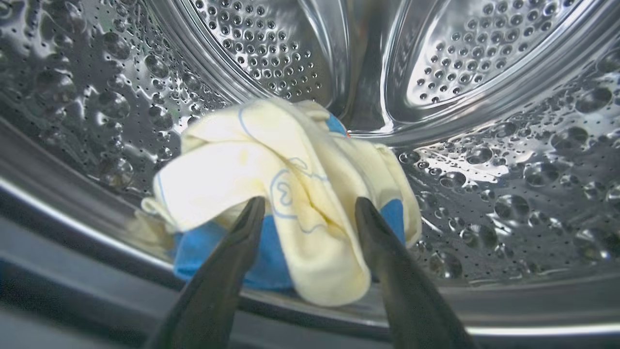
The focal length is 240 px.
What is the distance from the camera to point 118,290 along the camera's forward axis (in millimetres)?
93

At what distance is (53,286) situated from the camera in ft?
0.264

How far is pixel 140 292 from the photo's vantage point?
0.317ft

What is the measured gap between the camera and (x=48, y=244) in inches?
3.34

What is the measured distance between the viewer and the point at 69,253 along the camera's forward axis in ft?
0.290

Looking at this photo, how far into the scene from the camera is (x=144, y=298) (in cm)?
9.6

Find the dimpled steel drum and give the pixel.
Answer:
(485, 63)

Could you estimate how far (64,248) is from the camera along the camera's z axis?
0.088 metres
